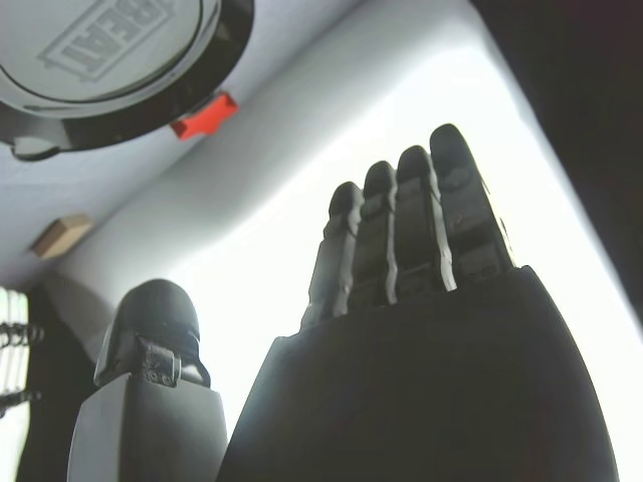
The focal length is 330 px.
Find the depth of pixel (154, 34).
(a) 27.2 inches (b) 7.6 inches (c) 11.6 inches (d) 17.8 inches
-> (b) 7.6 inches
How much distance separates the camera from pixel (626, 317)?
(a) 16.2 inches (b) 9.7 inches
-> (a) 16.2 inches
What's the distance to pixel (61, 141) from the camera position?
(a) 11.1 inches (b) 5.7 inches (c) 7.9 inches
-> (c) 7.9 inches
how about pixel (165, 238), is it farther than 10 inches from the camera
(a) Yes (b) No
-> (a) Yes
How far are pixel (165, 238) and pixel (588, 319) from each other?
(a) 20.8 inches (b) 10.9 inches
-> (a) 20.8 inches
